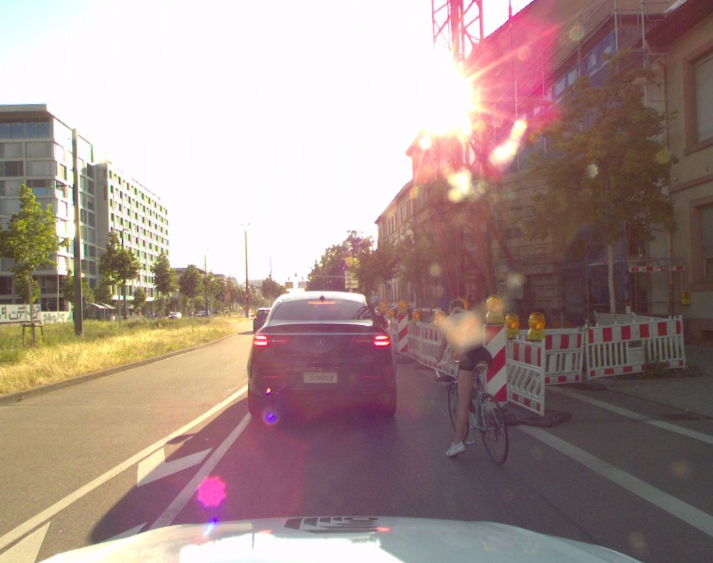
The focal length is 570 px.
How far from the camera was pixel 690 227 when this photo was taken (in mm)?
15640

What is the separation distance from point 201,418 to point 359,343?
2.43 metres

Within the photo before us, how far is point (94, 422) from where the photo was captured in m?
7.26

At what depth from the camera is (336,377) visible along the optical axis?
280 inches

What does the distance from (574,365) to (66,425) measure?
922 cm

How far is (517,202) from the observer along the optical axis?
17.2 meters

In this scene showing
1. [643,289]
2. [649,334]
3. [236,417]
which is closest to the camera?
[236,417]

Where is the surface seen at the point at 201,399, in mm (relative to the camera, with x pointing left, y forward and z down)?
(2565, 9164, 1916)

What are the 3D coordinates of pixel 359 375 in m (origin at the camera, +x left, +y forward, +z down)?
(0.00, 6.91, 1.13)

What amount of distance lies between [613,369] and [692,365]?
5.71 ft

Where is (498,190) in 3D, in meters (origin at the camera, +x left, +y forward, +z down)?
(-4.14, 17.48, -2.67)

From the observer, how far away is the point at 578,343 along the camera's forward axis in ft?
34.3

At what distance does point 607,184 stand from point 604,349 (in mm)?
3232

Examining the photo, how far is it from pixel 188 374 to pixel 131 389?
8.25 feet

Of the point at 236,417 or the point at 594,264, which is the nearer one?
the point at 236,417

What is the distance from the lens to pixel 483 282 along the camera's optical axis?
16203 mm

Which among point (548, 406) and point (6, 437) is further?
point (548, 406)

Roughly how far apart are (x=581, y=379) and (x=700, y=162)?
26.0ft

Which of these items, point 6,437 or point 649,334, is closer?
point 6,437

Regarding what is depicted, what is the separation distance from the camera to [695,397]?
351 inches

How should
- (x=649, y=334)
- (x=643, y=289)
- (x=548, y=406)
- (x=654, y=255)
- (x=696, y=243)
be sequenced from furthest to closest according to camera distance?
(x=643, y=289) > (x=654, y=255) > (x=696, y=243) > (x=649, y=334) > (x=548, y=406)

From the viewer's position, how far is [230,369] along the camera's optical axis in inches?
525

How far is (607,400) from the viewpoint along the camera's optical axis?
918cm
